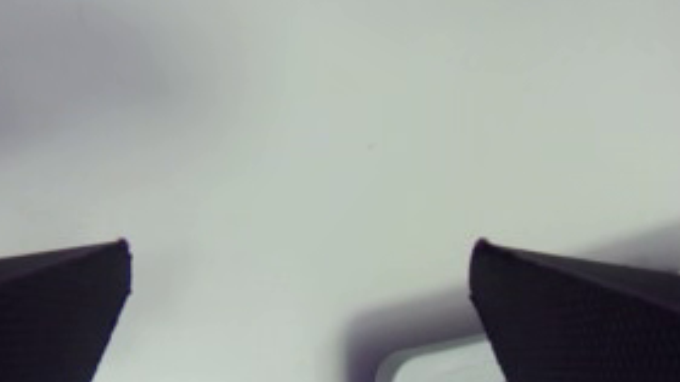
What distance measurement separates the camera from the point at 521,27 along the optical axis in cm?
31.3

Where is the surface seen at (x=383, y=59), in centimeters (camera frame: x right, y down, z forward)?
(2.1, -6.3, 25.8)

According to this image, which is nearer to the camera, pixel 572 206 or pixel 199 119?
pixel 199 119

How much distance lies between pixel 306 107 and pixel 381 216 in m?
0.059

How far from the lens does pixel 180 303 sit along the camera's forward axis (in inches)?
7.85

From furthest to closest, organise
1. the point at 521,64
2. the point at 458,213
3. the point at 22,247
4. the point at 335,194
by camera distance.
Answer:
the point at 521,64
the point at 458,213
the point at 335,194
the point at 22,247

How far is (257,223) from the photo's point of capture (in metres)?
0.218

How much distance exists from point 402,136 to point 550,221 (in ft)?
0.379

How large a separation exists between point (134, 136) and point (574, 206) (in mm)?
257

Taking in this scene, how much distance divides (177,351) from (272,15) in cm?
14.6

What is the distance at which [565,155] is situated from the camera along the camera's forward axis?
321 mm

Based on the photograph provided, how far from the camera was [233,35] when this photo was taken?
22.0 cm

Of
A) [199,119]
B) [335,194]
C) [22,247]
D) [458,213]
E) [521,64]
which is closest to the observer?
[22,247]

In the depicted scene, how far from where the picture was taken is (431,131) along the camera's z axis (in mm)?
268

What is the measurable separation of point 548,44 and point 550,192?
9.5 cm

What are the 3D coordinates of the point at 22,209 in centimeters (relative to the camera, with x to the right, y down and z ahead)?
(-11.2, 1.0, 17.3)

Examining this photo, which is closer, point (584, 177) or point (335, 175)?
point (335, 175)

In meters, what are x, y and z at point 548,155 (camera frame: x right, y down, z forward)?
(0.124, -0.018, 0.312)

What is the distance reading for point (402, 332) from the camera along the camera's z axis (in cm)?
24.8

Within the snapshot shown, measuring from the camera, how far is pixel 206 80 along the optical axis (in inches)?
8.35

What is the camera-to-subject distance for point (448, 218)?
0.878 feet

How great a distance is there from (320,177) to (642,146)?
0.280 metres

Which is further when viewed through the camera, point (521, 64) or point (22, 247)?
point (521, 64)
